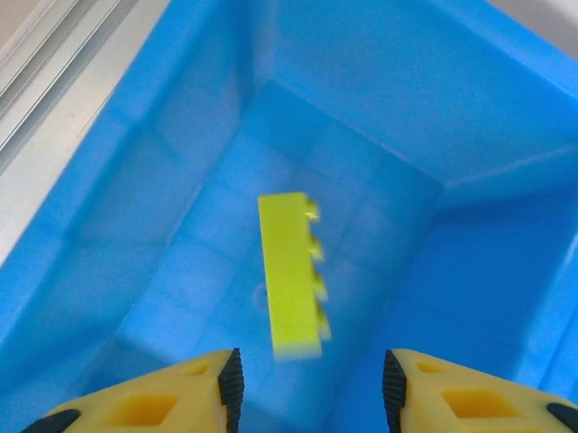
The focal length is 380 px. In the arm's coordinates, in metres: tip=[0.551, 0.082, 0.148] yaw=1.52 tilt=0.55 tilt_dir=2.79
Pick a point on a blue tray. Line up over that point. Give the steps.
Blue tray: pixel (446, 138)
Where the gripper would land: (274, 307)
Gap right in the picture ≈ 0.079 m
Gap up in the picture ≈ 0.083 m
Picture right, in the arm's axes = (cos(yaw), sin(yaw)) = (cos(1.52), sin(1.52)) = (0.051, 0.999)
Picture up, in the arm's axes = (-sin(yaw), cos(yaw)) = (-0.999, 0.051)
Move = gap right × picture right + gap up × picture up = 0.079 × (0.051, 0.999) + 0.083 × (-0.999, 0.051) = (-0.079, 0.083) m
Goal = tip + move = (0.551, 0.082) + (-0.079, 0.083) = (0.472, 0.165) m
Distance to move = √((-0.079)² + 0.083²) = 0.115 m
Lined up to begin with (within 0.02 m)? 0.115 ≥ 0.02, so no
